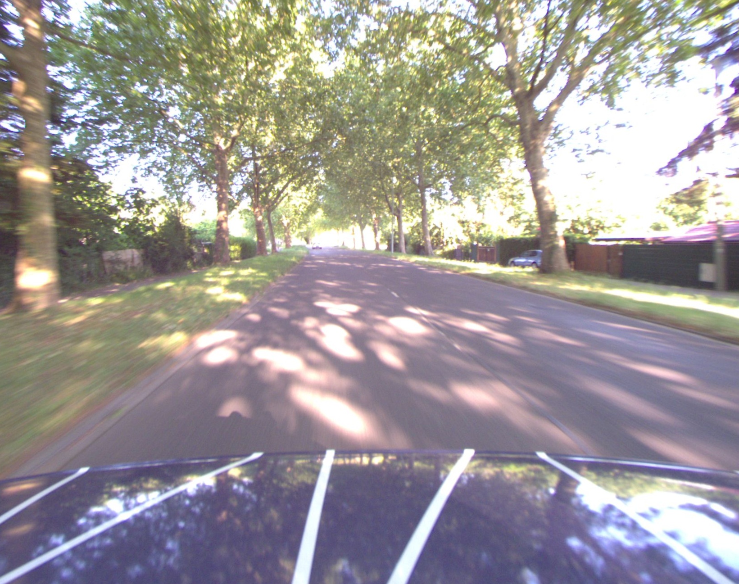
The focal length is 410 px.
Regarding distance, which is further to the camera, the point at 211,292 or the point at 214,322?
the point at 211,292

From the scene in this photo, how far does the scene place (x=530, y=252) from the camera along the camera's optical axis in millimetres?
27624

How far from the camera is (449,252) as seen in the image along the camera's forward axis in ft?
153

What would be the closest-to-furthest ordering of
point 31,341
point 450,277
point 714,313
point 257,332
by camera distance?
point 31,341, point 257,332, point 714,313, point 450,277

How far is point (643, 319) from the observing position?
8.20 meters

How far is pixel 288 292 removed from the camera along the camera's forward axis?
13.1 meters

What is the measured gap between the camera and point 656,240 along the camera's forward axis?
71.9 feet

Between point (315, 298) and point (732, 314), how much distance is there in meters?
9.58

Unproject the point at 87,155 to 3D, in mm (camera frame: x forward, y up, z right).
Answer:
(18461, 6747, -14104)

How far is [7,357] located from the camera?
5021mm

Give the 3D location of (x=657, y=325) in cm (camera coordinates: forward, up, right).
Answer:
(781, -53, 496)

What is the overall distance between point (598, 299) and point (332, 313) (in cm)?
646

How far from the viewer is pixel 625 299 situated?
37.9 ft

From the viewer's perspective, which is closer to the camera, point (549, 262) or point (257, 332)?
point (257, 332)

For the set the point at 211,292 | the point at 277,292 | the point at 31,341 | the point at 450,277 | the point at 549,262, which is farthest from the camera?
the point at 450,277

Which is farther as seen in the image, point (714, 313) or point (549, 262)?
point (549, 262)

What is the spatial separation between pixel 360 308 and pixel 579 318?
4.58 m

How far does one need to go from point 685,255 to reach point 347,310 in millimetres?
15489

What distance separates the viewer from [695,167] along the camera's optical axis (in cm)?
1572

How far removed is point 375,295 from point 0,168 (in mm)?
9156

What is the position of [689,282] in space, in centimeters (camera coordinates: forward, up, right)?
(1768, 47, 1252)

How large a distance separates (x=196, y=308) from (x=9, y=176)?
4318 millimetres

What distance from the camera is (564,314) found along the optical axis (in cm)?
929
